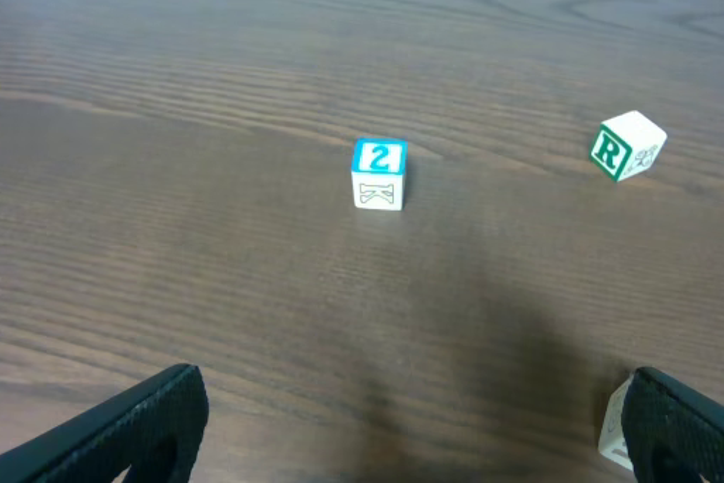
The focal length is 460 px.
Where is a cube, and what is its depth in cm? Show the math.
Location: (631, 137)
Edge pixels: (605, 173), (646, 119)
Span in pixels = sqrt((646 - 605)^2 + (173 - 119)^2) = 68 px
True span ≈ 4.1 cm
Distance from the camera = focal length * true span / span in pixels = 460 * 4.1 / 68 = 27.7 cm
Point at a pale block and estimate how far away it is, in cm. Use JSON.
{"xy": [613, 446], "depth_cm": 18.9}
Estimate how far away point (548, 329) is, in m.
0.233
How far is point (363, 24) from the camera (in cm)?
42.0
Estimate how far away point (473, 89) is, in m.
0.361
